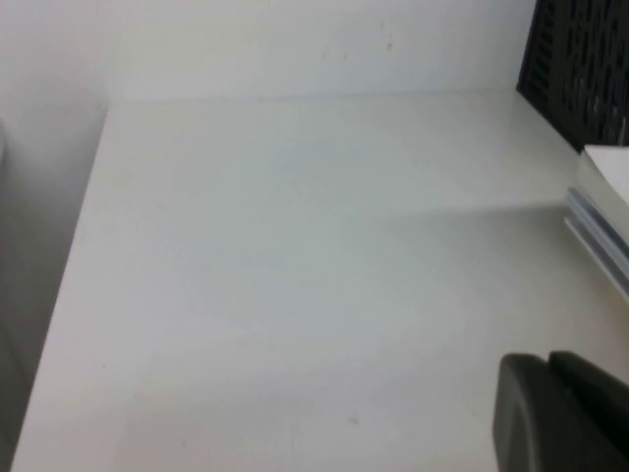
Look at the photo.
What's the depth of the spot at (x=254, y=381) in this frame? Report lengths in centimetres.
31.3

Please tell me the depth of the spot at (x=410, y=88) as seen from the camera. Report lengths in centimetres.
60.0

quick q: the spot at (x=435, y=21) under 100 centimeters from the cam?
yes

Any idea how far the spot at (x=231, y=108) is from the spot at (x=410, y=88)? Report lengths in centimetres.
18.2

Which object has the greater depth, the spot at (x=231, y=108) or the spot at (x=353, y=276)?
spot at (x=231, y=108)

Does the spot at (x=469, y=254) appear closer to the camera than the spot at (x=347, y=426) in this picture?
no

